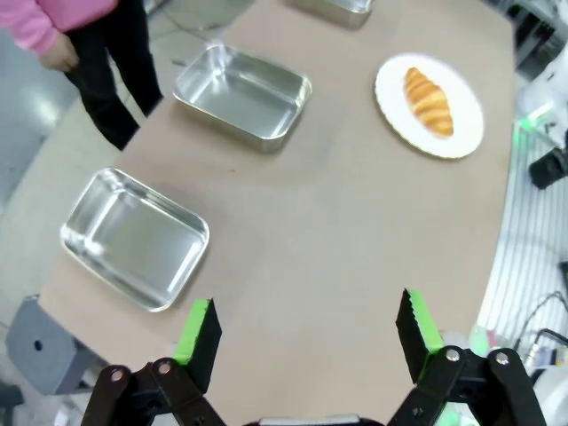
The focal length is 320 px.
> Find the distance between the spot at (x=438, y=122) and the camera.
about 480 mm
> Which sits further from the lens, the spot at (x=455, y=374) or the spot at (x=54, y=189)?
the spot at (x=54, y=189)
> Tell me whether the spot at (x=427, y=337) is closer to the camera than the spot at (x=27, y=192). Answer yes or no.
yes
> Distance of the spot at (x=511, y=294) from the lens?
about 589 mm
> What distance is the spot at (x=178, y=395) from the camera at?
about 81 mm
> What's the length of the vector from the spot at (x=27, y=192) to the spot at (x=438, y=122)?
about 1839 mm
